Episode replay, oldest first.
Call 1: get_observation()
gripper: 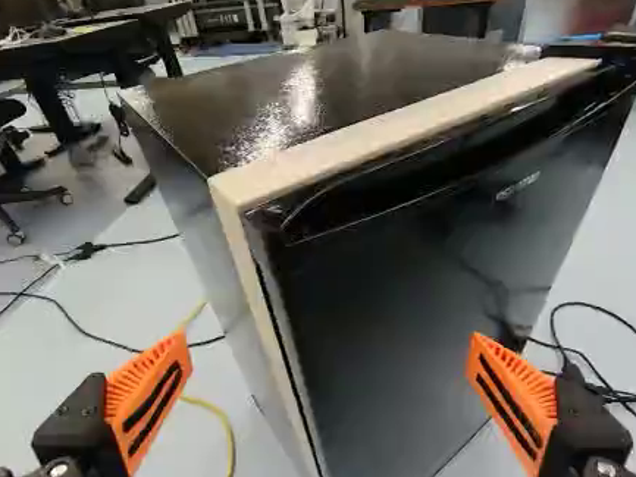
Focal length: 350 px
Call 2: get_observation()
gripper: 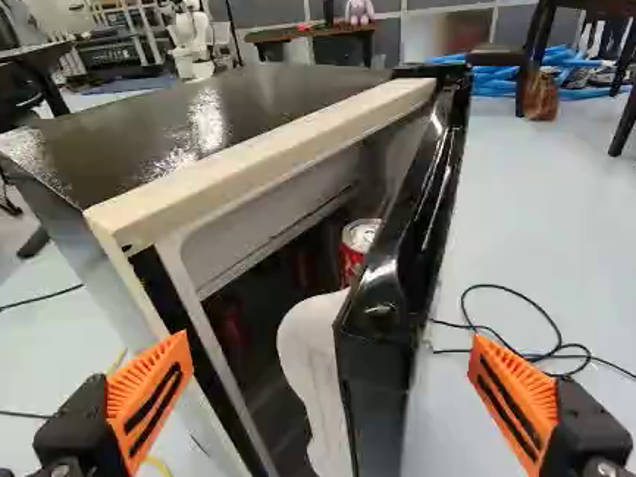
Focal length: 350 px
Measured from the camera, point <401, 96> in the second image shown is 16 inches away.
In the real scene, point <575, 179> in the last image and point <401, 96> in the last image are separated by 74 inches, point to point.
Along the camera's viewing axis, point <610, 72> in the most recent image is 117 inches out.
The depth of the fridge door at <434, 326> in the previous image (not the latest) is 14 inches.
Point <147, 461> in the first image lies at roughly 32 inches from the camera.
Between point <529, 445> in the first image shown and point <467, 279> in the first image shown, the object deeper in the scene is point <467, 279> in the first image shown.
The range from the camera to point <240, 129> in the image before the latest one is 12 inches.
